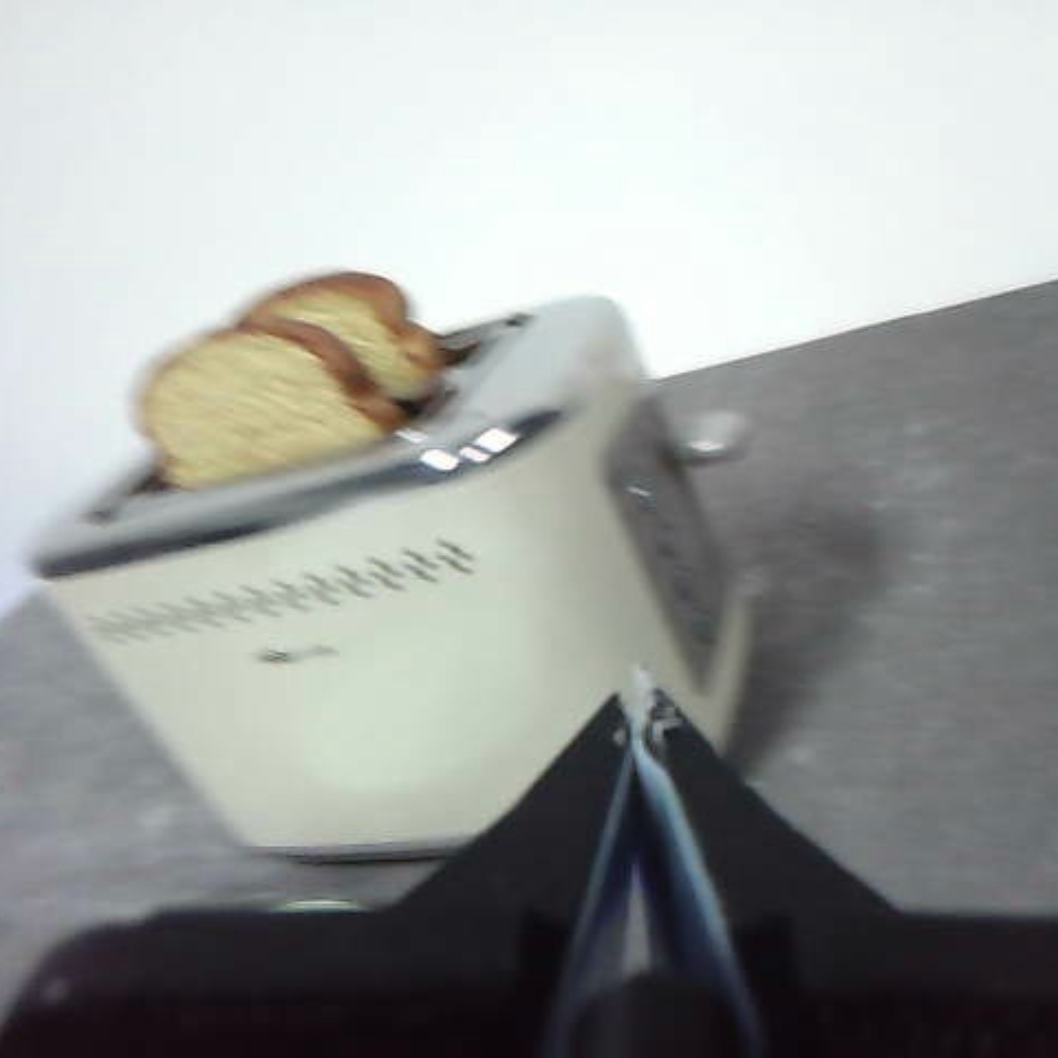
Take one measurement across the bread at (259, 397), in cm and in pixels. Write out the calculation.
Real size ≈ 8.9 cm
Edges: (145, 428), (364, 369)
Apparent size = √((364 - 145)² + (428 - 369)²) = 227 px
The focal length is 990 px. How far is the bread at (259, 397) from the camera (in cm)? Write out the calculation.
Depth = focal length × real size / apparent size = 990 × 8.9 / 227 = 38.8 cm
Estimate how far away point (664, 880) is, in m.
0.102
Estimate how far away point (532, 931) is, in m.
0.062
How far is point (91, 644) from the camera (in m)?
0.388
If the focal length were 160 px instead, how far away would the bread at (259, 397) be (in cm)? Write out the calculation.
Depth = focal length × real size / apparent size = 160 × 8.9 / 227 = 6.3 cm
